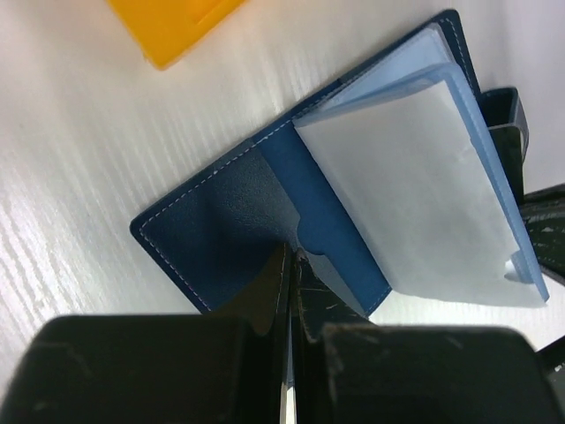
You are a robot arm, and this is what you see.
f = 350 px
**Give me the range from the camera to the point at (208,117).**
13.2 cm

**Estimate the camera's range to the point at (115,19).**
11.6 cm

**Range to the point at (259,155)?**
14.0 cm

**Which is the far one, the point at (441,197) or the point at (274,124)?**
the point at (274,124)

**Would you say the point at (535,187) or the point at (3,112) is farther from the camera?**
the point at (535,187)

